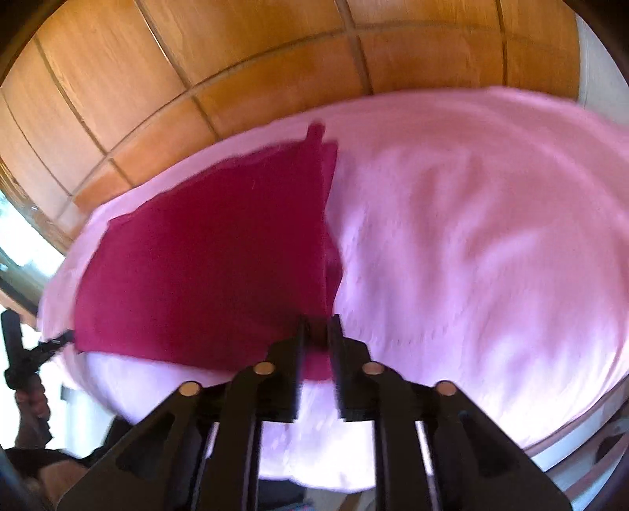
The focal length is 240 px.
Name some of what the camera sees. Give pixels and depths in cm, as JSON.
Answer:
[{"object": "garment", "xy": [212, 267], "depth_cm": 18.1}]

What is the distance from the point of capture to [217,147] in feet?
1.533

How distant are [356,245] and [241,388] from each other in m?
0.139

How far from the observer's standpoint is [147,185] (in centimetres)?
52.7

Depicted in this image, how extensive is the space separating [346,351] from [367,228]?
118 millimetres

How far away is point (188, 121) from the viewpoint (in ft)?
1.495

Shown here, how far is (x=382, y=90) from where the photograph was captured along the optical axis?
15.74 inches

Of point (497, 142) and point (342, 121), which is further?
point (342, 121)

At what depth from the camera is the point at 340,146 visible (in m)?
0.279

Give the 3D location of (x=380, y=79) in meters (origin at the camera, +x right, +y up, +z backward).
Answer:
(0.137, 0.377, -0.380)

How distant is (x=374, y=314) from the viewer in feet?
0.505

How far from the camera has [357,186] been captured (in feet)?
0.712

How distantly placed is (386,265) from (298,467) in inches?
5.91

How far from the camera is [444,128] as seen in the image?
246 millimetres

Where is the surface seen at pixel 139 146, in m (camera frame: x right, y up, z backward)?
(-0.488, 0.330, -0.491)

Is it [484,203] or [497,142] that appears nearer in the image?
[484,203]

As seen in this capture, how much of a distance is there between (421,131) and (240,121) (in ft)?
1.333

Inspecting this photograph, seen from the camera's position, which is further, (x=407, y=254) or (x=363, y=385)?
(x=407, y=254)
